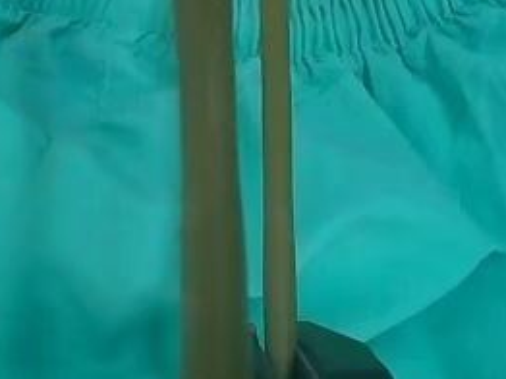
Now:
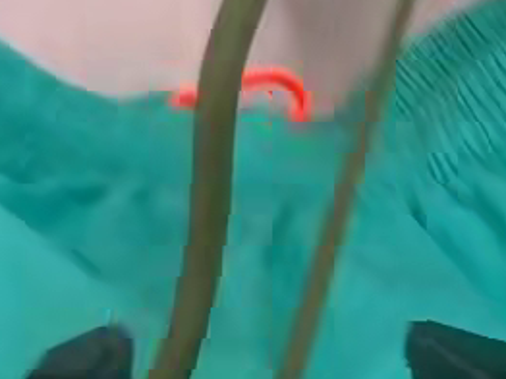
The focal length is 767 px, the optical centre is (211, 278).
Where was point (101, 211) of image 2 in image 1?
[15, 47]
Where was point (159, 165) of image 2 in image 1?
[84, 1]
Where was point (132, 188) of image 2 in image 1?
[52, 24]
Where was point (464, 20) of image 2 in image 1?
out of view
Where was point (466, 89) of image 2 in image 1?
out of view
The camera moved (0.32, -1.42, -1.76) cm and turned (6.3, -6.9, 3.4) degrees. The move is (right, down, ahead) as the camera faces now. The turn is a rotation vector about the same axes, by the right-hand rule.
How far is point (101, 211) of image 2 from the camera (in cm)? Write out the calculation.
Same point in image 1: (15, 47)
Lens distortion: small
Without the rotation = (15, 47) rotated by (-6.3, 6.9, -3.4) degrees = (104, 149)
Disparity in y = 149 − 211 = -62 px
Pixels from centre = 149 − 278 = -129 px
Depth = (focal length × move down − pixels from centre × move ahead) / disparity = (767 × (-1.42) − (-129) × (-1.76)) / (-62) = (-1089.14 − 227.04) / (-62) = -1316.18 / (-62) = 21.2 cm
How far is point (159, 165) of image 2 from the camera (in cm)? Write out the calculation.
Same point in image 1: (84, 1)
Lens distortion: small
Without the rotation = (84, 1) rotated by (-6.3, 6.9, -3.4) degrees = (167, 101)
Disparity in y = 101 − 165 = -64 px
Pixels from centre = 101 − 278 = -177 px
Depth = (focal length × move down − pixels from centre × move ahead) / disparity = (767 × (-1.42) − (-177) × (-1.76)) / (-64) = (-1089.14 − 311.52) / (-64) = -1400.66 / (-64) = 21.9 cm
